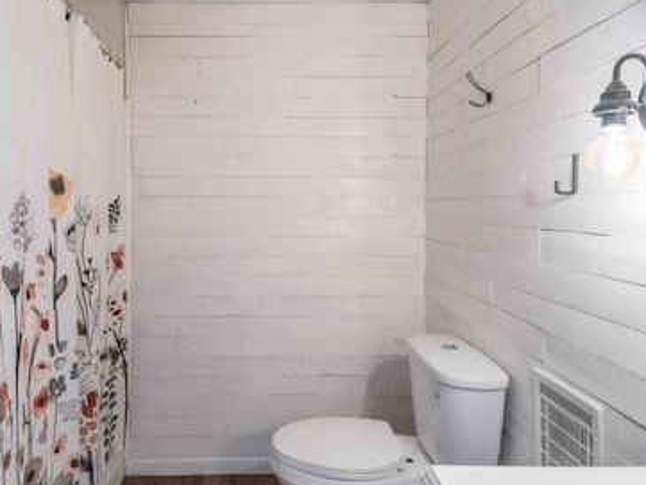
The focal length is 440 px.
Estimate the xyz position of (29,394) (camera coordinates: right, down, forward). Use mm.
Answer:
(-754, 385, 1068)

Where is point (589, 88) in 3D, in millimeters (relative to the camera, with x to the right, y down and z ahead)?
(618, -372, 1101)

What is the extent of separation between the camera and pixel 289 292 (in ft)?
6.98

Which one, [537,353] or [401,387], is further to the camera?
[401,387]

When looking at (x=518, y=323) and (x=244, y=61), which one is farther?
(x=244, y=61)

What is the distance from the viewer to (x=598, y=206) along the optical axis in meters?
1.10

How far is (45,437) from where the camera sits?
3.84 ft

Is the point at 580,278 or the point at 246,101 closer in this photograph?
the point at 580,278

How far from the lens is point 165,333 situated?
2.07m

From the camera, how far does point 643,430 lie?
40.0 inches

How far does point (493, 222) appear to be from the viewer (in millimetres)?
1559

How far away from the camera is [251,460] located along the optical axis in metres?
2.19

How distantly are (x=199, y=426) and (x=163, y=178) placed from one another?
121cm

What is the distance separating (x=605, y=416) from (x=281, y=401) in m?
1.41

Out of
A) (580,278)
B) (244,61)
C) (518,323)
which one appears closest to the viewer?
(580,278)

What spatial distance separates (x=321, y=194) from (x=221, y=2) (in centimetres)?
103

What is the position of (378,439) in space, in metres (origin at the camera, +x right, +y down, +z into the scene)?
(0.18, 0.69, 1.66)

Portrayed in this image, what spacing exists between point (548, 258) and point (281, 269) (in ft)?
3.82

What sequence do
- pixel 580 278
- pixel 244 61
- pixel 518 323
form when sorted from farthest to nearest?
pixel 244 61 → pixel 518 323 → pixel 580 278

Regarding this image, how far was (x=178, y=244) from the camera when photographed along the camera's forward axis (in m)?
2.05

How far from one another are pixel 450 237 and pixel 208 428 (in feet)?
4.73

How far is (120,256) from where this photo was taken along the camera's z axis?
6.11ft

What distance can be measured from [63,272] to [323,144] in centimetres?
127
